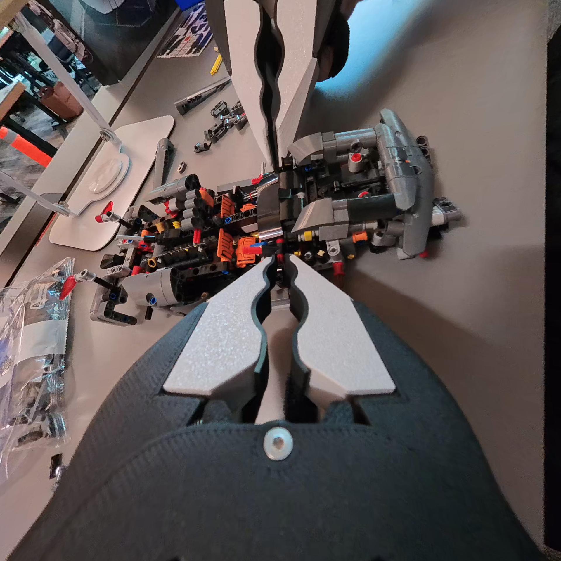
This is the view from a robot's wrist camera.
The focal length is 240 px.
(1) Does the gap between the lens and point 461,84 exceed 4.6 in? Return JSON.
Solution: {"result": true}
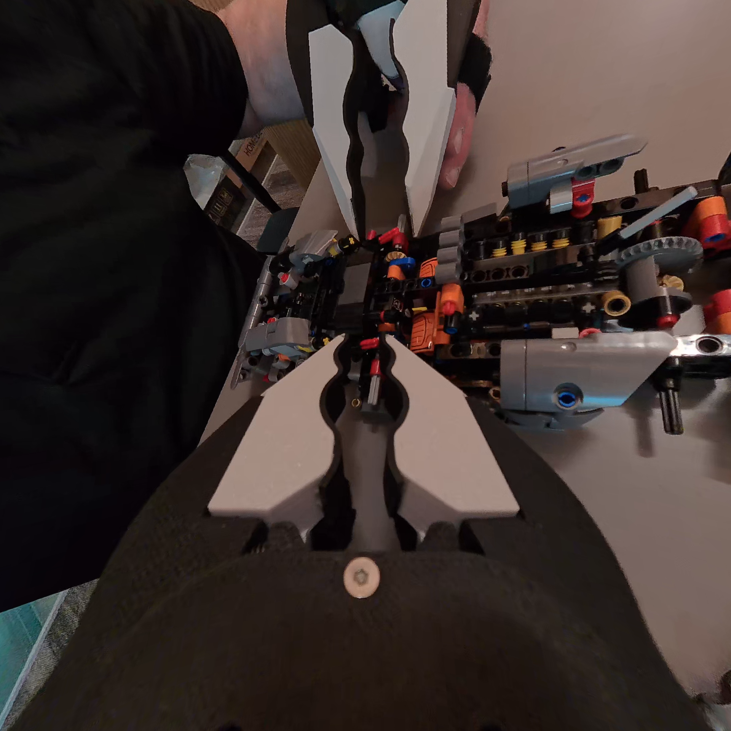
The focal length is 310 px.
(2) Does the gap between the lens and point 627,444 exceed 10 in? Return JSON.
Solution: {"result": false}
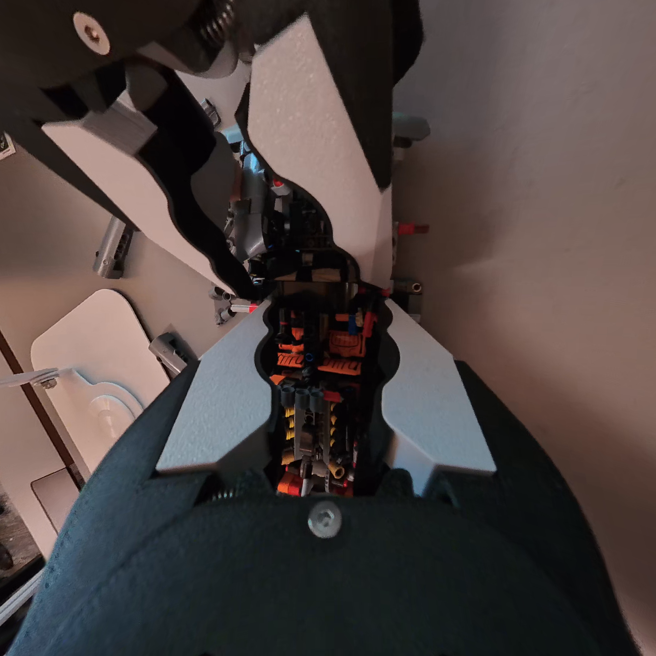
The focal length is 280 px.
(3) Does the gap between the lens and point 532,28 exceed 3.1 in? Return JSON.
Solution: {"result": true}
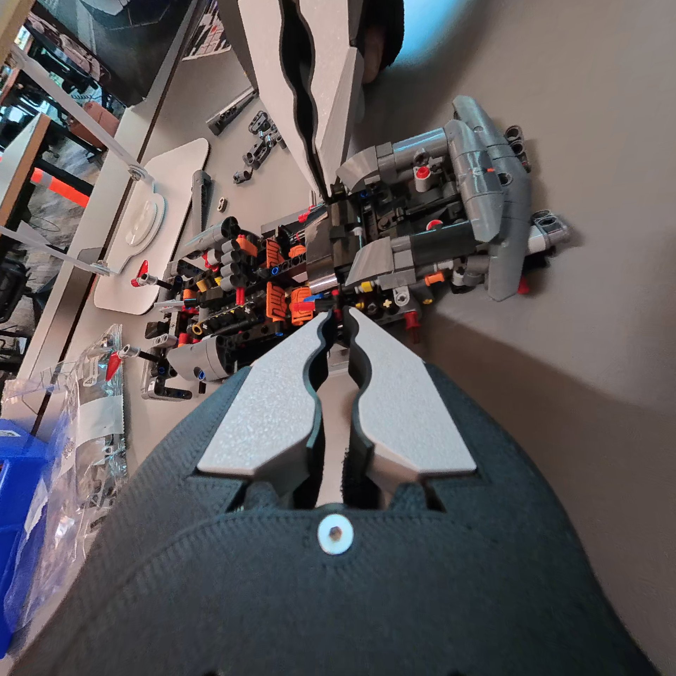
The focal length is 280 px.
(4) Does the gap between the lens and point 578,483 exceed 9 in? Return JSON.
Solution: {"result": false}
